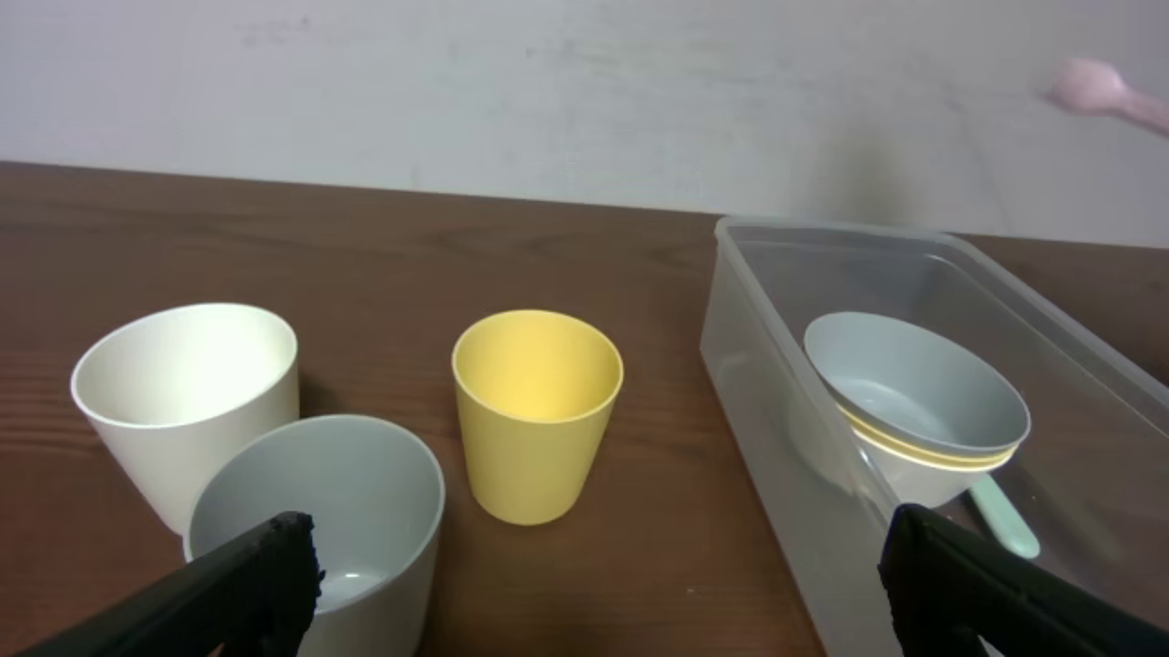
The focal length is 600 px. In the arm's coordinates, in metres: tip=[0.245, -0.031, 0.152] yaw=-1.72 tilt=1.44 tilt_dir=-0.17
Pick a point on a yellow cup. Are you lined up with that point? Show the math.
Yellow cup: at (537, 365)
Where the gripper would land if lowered straight down: below the picture
Gap right in the picture ≈ -0.009 m
Gap up in the picture ≈ 0.181 m
Picture right, in the arm's axes = (cos(yaw), sin(yaw)) = (cos(-1.72), sin(-1.72)) = (-0.149, -0.989)
Picture up, in the arm's axes = (-sin(yaw), cos(yaw)) = (0.989, -0.149)
Move = gap right × picture right + gap up × picture up = -0.009 × (-0.149, -0.989) + 0.181 × (0.989, -0.149) = (0.180, -0.018) m
New position = tip + move = (0.245, -0.031) + (0.180, -0.018) = (0.425, -0.049) m
Length of the move = √(0.180² + (-0.018)²) = 0.181 m
Lined up (within 0.02 m)? 0.181 ≥ 0.02, so no
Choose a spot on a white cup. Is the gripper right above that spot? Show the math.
White cup: at (185, 385)
Where the gripper would land if lowered straight down: below the picture
Gap right in the picture ≈ -0.167 m
Gap up in the picture ≈ 0.147 m
Picture right, in the arm's axes = (cos(yaw), sin(yaw)) = (cos(-1.72), sin(-1.72)) = (-0.149, -0.989)
Picture up, in the arm's axes = (-sin(yaw), cos(yaw)) = (0.989, -0.149)
Move = gap right × picture right + gap up × picture up = -0.167 × (-0.149, -0.989) + 0.147 × (0.989, -0.149) = (0.170, 0.143) m
New position = tip + move = (0.245, -0.031) + (0.170, 0.143) = (0.415, 0.112) m
Length of the move = √(0.170² + 0.143²) = 0.222 m
Lined up (within 0.02 m)? 0.222 ≥ 0.02, so no
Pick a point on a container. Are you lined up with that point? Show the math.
Container: at (1082, 480)
Where the gripper would land if lowered straight down: below the picture
Gap right in the picture ≈ 0.282 m
Gap up in the picture ≈ 0.154 m
Picture right, in the arm's axes = (cos(yaw), sin(yaw)) = (cos(-1.72), sin(-1.72)) = (-0.149, -0.989)
Picture up, in the arm's axes = (-sin(yaw), cos(yaw)) = (0.989, -0.149)
Move = gap right × picture right + gap up × picture up = 0.282 × (-0.149, -0.989) + 0.154 × (0.989, -0.149) = (0.110, -0.302) m
New position = tip + move = (0.245, -0.031) + (0.110, -0.302) = (0.355, -0.333) m
Length of the move = √(0.110² + (-0.302)²) = 0.321 m
Lined up (within 0.02 m)? 0.321 ≥ 0.02, so no
